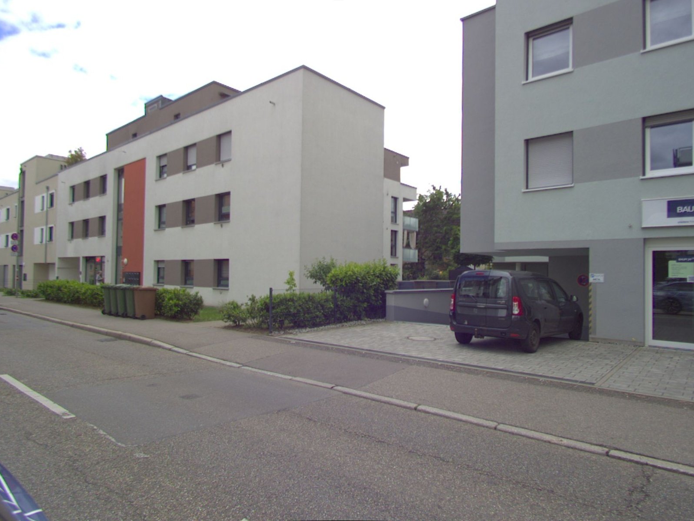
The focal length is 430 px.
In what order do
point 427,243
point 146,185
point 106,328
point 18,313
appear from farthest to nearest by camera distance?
point 427,243, point 146,185, point 18,313, point 106,328

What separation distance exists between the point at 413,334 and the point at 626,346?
15.3ft

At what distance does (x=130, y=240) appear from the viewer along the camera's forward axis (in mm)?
26480

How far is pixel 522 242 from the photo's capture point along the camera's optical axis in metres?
11.2

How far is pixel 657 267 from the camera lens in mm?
9627

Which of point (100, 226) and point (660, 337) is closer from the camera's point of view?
point (660, 337)

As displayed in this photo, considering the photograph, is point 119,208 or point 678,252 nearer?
point 678,252

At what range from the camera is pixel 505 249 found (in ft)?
38.4

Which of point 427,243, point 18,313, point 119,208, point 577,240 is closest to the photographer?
point 577,240

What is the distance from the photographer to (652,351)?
901 cm

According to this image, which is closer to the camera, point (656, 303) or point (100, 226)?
point (656, 303)

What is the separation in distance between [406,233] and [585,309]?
2589 cm

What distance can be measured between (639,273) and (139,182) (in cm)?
2553

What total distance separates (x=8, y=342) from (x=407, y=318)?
35.3 feet

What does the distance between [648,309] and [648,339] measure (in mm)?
651

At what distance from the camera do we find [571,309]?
10641 mm

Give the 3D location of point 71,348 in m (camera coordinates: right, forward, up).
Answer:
(-5.91, 9.21, -1.83)

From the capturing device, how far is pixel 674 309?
9392 mm

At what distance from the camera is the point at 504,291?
861cm

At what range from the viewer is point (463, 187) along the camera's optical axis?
44.3ft

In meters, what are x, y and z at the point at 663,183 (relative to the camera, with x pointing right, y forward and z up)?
(6.81, 9.39, 1.61)

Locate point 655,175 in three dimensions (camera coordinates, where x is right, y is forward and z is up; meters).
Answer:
(6.67, 9.46, 1.79)

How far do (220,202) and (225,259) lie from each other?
2908 mm
